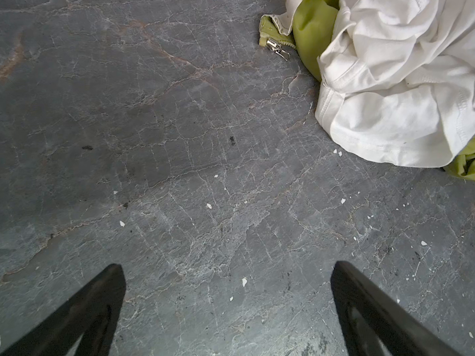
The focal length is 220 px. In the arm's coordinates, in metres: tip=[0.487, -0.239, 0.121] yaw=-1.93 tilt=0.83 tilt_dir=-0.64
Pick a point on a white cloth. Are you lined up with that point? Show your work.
White cloth: pixel (435, 57)
Going straight down, the gripper lands at: (191, 258)
Gap right in the image ~ 0.238 m
Gap up in the image ~ 0.181 m
Image right, in the arm's axes = (cos(yaw), sin(yaw)) = (cos(-1.93), sin(-1.93)) = (-0.352, -0.936)
Image up, in the arm's axes = (-sin(yaw), cos(yaw)) = (0.936, -0.352)
Move = gap right * image right + gap up * image up = 0.238 * (-0.352, -0.936) + 0.181 * (0.936, -0.352) = (0.086, -0.286) m
New position = tip + move = (0.487, -0.239) + (0.086, -0.286) = (0.573, -0.525) m
Length of the move = sqrt(0.086**2 + (-0.286)**2) = 0.299 m
Lined up (within 0.02 m)? 0.299 >= 0.02, so no
